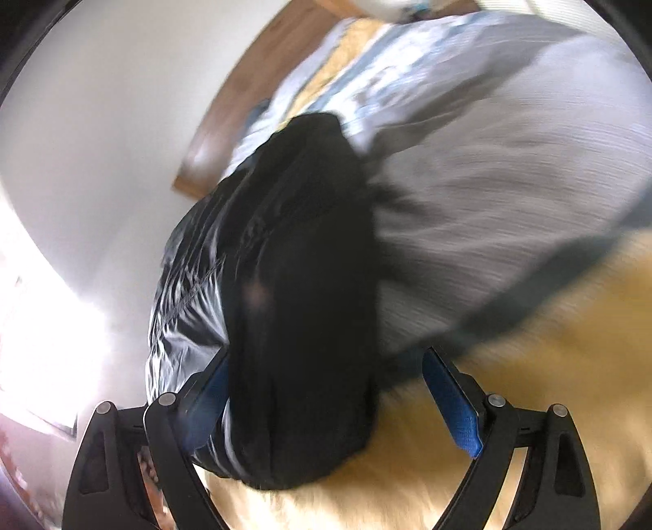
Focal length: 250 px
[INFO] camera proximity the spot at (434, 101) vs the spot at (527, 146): The spot at (527, 146).
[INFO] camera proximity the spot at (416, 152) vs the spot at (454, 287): The spot at (454, 287).
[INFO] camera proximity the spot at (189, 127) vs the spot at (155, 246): The spot at (189, 127).
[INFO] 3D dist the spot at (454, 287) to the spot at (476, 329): 2.6 centimeters.
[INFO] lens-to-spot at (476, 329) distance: 9.9 centimeters.
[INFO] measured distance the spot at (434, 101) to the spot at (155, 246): 228.0 centimeters.
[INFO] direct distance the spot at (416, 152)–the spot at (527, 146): 8.9 centimeters.
